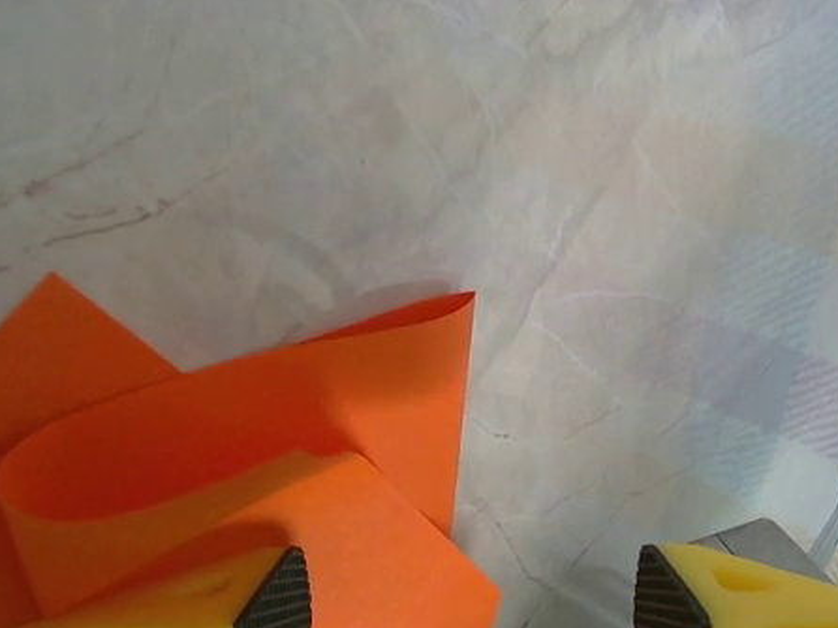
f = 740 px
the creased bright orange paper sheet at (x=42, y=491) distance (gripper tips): 5.0 cm.
